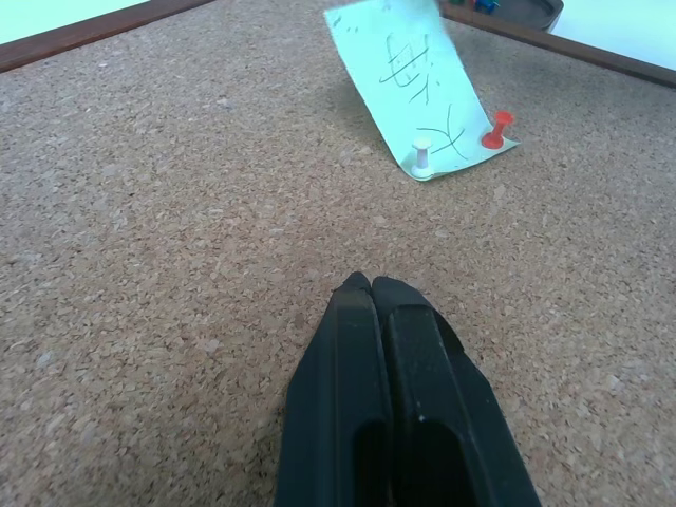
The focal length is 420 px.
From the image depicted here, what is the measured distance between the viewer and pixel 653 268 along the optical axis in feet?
0.409

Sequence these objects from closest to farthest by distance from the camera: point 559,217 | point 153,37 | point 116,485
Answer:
point 116,485
point 559,217
point 153,37

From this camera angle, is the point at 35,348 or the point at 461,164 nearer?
the point at 35,348

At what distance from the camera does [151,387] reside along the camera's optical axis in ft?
0.289

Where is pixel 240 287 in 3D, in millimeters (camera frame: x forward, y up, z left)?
(107, -8, 25)

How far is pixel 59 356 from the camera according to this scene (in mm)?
91

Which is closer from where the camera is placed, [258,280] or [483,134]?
[258,280]

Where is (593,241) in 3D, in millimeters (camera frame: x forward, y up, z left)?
(130, 5, -80)

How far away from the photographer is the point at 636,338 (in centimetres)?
10.8

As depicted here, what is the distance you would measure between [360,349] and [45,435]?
0.065 metres

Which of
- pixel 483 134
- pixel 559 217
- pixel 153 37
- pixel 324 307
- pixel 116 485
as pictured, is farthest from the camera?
pixel 153 37

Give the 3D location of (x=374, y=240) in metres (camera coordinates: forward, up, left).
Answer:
(0.122, 0.005, -0.010)

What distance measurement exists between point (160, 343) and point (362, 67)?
0.112 meters

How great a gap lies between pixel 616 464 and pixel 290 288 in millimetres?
82

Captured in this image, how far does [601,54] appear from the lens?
0.226m

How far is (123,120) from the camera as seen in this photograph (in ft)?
0.488

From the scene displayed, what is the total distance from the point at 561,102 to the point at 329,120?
0.363 ft

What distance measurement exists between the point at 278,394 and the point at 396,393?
0.120ft

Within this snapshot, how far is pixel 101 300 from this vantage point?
10.0 cm

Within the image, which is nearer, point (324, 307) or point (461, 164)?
point (324, 307)

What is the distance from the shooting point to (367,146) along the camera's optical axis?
152 millimetres

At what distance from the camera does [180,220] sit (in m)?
0.120
